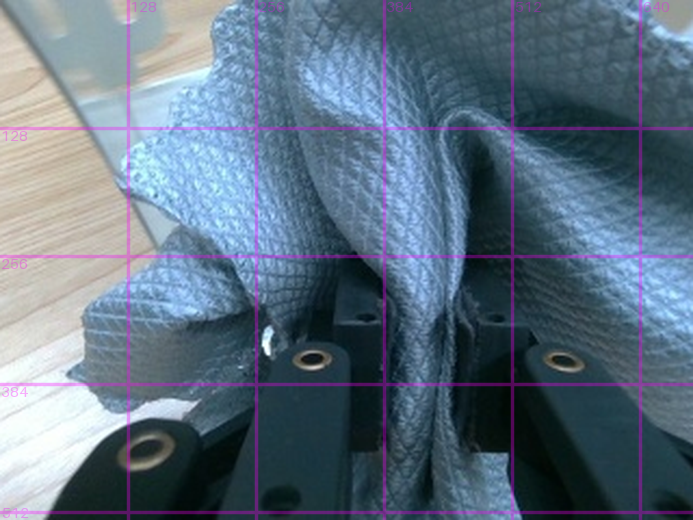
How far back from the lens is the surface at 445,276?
8.7 centimeters

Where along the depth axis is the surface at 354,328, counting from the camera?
7.6 centimeters

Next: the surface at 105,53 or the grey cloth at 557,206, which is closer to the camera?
The grey cloth at 557,206

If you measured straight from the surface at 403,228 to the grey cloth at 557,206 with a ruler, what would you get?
2.8 centimeters

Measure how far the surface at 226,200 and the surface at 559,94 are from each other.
6.4 centimeters

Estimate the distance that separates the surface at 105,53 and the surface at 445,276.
17.1 centimeters

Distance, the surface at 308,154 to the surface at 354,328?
3.4 centimeters

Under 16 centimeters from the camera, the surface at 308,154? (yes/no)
Yes

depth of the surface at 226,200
9.1 centimeters

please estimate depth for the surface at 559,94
8.0 centimeters

